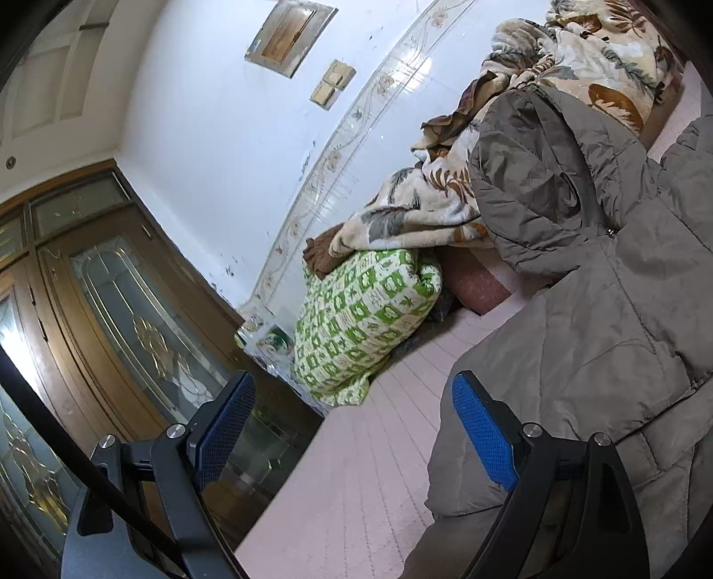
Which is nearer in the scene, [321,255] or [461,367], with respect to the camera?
[461,367]

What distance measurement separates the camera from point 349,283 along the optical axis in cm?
56.1

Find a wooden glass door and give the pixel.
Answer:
[112,312]

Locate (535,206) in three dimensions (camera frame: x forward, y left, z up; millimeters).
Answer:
(305, -250, 126)

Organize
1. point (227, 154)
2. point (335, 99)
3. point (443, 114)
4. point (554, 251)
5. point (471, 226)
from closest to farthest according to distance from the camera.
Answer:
point (554, 251), point (471, 226), point (443, 114), point (335, 99), point (227, 154)

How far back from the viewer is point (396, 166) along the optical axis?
2.435ft

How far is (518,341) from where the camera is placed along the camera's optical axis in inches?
7.68

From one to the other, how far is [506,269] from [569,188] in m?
0.195

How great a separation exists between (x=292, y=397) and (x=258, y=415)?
0.550 feet

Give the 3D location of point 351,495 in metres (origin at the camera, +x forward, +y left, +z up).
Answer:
(0.320, 0.005, -0.285)

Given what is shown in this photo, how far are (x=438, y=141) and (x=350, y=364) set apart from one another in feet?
1.870

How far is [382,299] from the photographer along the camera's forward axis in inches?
19.51

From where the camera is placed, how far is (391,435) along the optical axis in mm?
392

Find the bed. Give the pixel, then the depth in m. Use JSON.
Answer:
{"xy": [357, 468], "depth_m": 0.383}

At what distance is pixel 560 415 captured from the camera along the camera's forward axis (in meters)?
0.100

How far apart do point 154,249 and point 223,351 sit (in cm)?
69.7

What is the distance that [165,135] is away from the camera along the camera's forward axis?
1041 mm

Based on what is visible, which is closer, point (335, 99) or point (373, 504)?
point (373, 504)

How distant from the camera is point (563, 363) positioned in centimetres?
12.1
